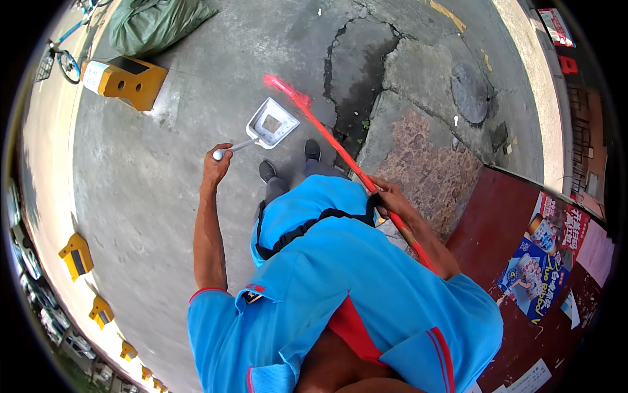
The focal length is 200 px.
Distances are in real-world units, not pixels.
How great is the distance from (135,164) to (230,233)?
1012 mm

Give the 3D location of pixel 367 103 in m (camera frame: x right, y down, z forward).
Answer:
(0.366, -0.599, 1.230)

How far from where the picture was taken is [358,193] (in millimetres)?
516

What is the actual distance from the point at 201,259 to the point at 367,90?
133.5 cm

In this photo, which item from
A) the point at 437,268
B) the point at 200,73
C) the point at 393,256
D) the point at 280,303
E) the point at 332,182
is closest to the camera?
the point at 280,303

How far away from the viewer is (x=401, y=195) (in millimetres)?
461

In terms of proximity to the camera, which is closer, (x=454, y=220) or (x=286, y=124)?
(x=286, y=124)

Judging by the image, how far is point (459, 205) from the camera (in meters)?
1.451

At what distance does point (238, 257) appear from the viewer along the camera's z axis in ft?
4.720

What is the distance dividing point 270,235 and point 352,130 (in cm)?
104.9

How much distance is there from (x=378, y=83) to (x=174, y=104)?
1449 mm

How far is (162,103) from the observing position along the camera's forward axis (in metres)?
1.046

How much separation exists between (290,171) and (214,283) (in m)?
1.018

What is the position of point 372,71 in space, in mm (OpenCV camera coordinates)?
(410, -832, 1171)

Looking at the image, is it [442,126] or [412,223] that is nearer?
[412,223]

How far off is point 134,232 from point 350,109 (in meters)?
2.156

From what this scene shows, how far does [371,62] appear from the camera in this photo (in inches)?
45.11

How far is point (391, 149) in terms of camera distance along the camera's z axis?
1.254 meters

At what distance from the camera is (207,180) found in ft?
1.461

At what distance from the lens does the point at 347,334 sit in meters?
0.145

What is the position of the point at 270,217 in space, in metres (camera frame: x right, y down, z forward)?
(-0.109, 0.063, 0.502)

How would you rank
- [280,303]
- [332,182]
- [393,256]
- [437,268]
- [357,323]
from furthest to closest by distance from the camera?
[332,182]
[437,268]
[393,256]
[280,303]
[357,323]

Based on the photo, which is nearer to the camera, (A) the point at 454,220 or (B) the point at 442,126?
(B) the point at 442,126
